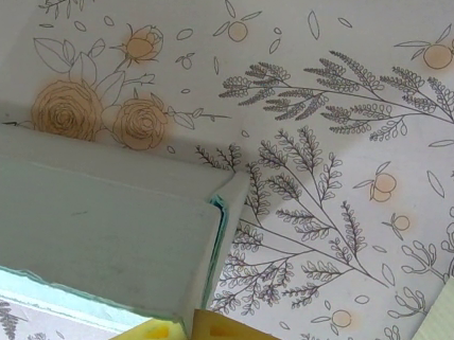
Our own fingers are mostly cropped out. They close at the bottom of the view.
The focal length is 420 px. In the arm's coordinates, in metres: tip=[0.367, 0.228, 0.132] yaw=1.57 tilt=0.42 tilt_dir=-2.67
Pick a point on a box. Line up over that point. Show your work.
Box: pixel (108, 237)
Where the gripper would land: (232, 232)
Offset right in the picture ≈ -0.017 m
Offset up in the picture ≈ 0.023 m
Picture right, in the arm's axes = (cos(yaw), sin(yaw)) = (cos(1.57), sin(1.57)) = (0.001, 1.000)
Picture up, in the arm's axes = (-sin(yaw), cos(yaw)) = (-1.000, 0.001)
Move = offset right × picture right + offset up × picture up = -0.017 × (0.001, 1.000) + 0.023 × (-1.000, 0.001) = (-0.023, -0.017) m
New position = tip + move = (0.367, 0.228) + (-0.023, -0.017) = (0.344, 0.211) m
Distance to move = √((-0.023)² + (-0.017)²) = 0.029 m
Lined up to begin with (within 0.02 m)? 0.029 ≥ 0.02, so no
